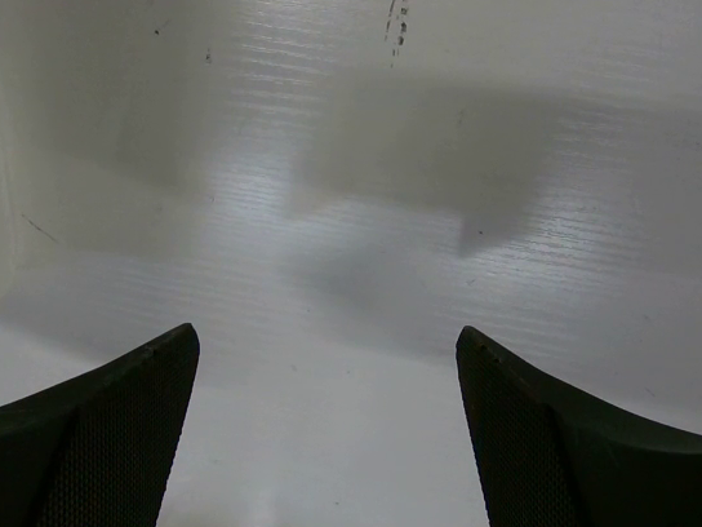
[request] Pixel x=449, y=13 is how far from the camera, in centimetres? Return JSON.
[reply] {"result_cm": 13.2}
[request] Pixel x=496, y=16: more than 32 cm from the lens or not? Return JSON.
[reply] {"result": false}
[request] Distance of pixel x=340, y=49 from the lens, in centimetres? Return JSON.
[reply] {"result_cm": 14.2}
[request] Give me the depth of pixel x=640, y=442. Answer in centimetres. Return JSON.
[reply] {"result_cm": 6.6}
